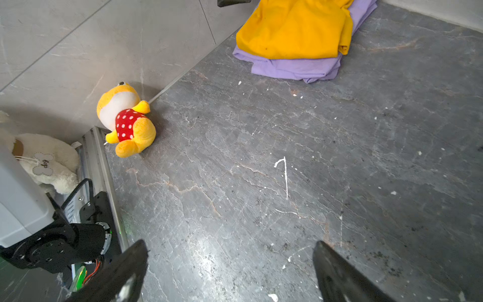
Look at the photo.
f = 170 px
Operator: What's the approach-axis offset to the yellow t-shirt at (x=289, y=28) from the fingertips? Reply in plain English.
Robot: The axial distance from the jaws to the yellow t-shirt at (x=289, y=28) is 0.323 metres.
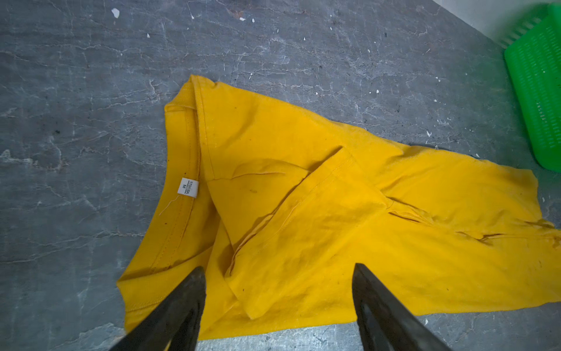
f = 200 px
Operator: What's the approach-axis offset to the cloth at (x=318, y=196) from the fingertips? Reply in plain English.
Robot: The axial distance from the jaws to the cloth at (x=318, y=196) is 0.114 metres.
